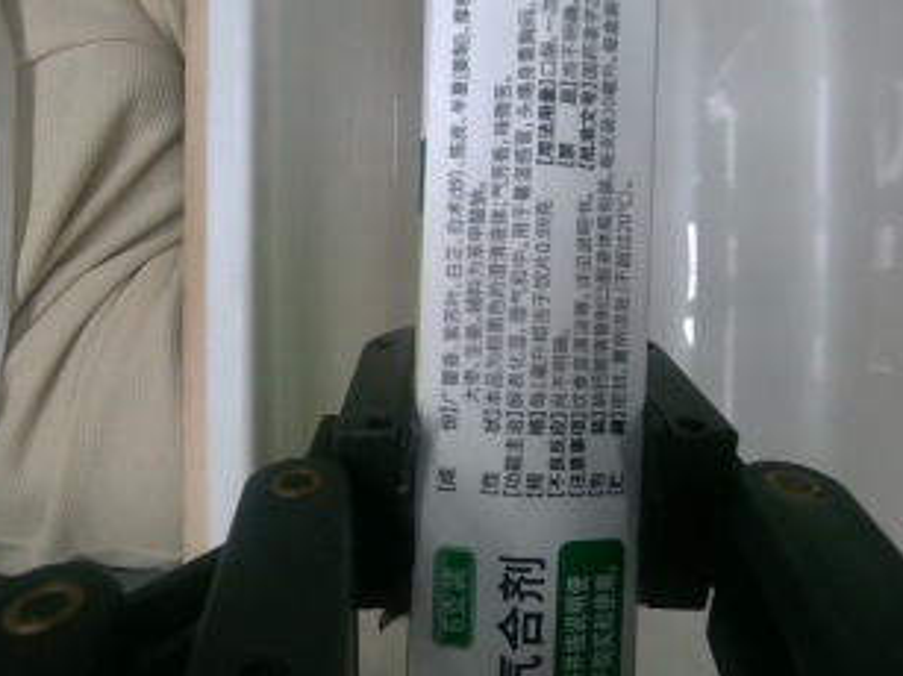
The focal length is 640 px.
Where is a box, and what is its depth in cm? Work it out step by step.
Pixel: (539, 221)
Opposite edges: (415, 349), (648, 355)
Apparent size = √((648 - 415)² + (355 - 349)²) = 233 px
True size ≈ 2.9 cm
Depth = focal length × true size / apparent size = 640 × 2.9 / 233 = 8.0 cm
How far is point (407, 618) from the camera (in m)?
0.083
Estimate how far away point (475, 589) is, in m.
0.079
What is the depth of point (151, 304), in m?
0.281
